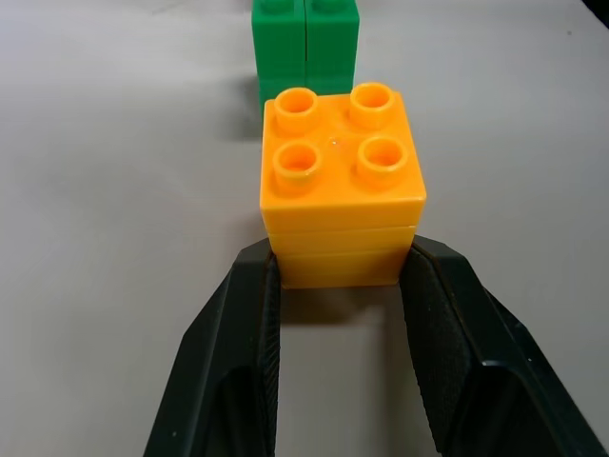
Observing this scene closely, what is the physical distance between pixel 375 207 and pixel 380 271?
2.6cm

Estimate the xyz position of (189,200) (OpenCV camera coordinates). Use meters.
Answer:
(-0.034, -0.008, 0.113)

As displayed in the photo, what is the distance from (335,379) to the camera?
0.274 ft

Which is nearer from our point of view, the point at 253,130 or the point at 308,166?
the point at 308,166

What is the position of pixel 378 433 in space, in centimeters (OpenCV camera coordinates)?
(1.5, 4.4, 7.7)

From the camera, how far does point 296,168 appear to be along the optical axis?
8.1cm

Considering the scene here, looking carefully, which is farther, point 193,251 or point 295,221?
point 193,251

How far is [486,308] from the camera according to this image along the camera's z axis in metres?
0.07

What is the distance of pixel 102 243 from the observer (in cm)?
10.5

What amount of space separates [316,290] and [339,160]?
33mm

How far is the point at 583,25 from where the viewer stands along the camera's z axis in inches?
6.70

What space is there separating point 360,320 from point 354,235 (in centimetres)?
2.1

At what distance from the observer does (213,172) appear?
120 mm

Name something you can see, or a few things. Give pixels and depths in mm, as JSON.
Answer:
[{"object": "orange-yellow cube", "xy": [342, 182], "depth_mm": 77}]

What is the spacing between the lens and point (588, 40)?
0.16 metres

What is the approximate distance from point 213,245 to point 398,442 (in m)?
0.06

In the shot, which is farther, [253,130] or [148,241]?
[253,130]

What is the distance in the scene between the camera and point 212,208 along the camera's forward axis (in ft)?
0.36
